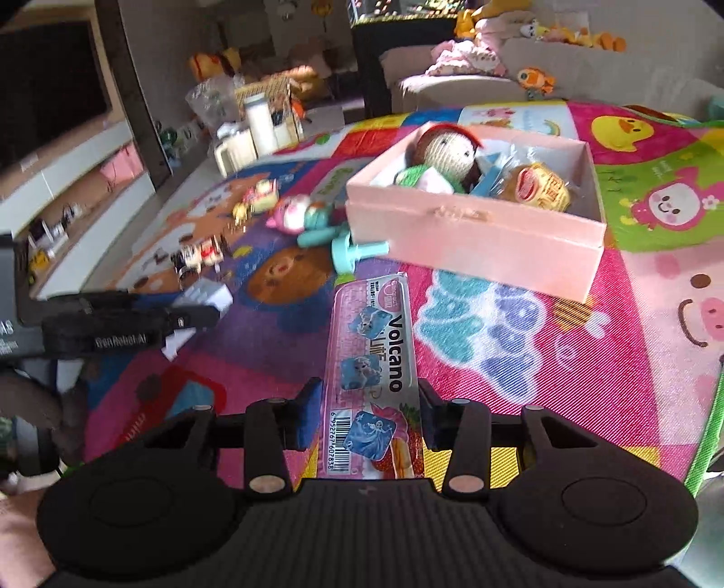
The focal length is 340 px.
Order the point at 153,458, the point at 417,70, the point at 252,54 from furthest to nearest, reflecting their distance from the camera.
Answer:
1. the point at 252,54
2. the point at 417,70
3. the point at 153,458

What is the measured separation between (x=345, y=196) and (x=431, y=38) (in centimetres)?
224.5

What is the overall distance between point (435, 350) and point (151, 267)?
1.123 feet

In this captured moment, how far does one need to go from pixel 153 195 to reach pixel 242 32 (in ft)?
12.933

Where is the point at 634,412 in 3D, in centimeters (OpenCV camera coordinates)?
(15.6, 6.2, 14.4)

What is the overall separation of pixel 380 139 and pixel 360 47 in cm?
206.6

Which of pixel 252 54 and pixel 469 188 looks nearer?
pixel 469 188

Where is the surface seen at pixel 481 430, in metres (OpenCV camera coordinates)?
(0.028, 0.031, 0.076)

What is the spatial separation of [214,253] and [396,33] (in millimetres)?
2356

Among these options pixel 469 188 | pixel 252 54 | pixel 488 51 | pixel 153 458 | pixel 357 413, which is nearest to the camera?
pixel 153 458

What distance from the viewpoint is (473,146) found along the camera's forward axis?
0.311 metres

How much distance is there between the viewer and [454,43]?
5.240 ft

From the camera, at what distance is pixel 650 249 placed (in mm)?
227

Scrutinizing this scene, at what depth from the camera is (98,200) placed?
1.860 metres

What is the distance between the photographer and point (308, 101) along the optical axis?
207.8 cm

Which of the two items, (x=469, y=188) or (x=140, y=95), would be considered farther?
(x=140, y=95)

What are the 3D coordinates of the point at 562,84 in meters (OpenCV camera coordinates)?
(0.855, -0.970, 1.054)

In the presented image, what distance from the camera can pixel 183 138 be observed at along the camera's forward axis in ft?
9.772

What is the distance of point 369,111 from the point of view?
2241 mm

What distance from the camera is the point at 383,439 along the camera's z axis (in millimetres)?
111

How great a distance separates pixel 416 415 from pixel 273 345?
14.5 cm

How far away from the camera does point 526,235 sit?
201 mm

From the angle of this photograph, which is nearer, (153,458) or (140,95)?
(153,458)
